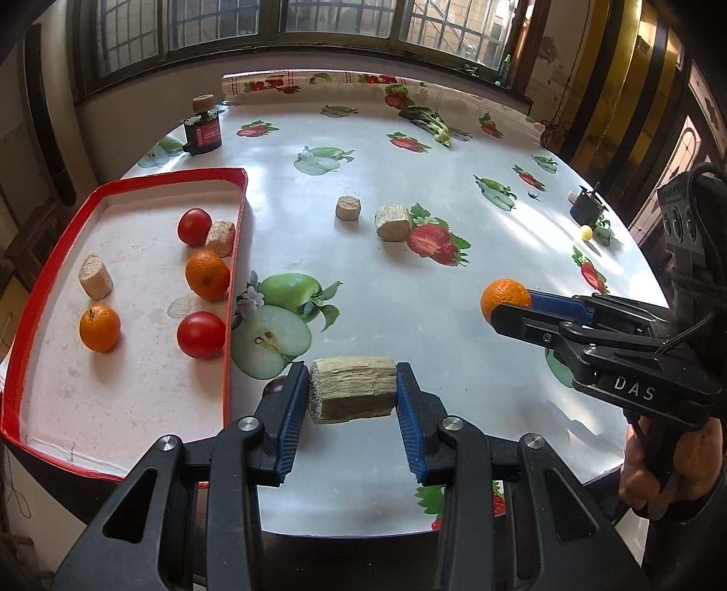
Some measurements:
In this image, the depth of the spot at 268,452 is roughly 70 mm.
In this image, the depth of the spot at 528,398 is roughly 183 mm.
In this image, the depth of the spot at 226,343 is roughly 149 mm.
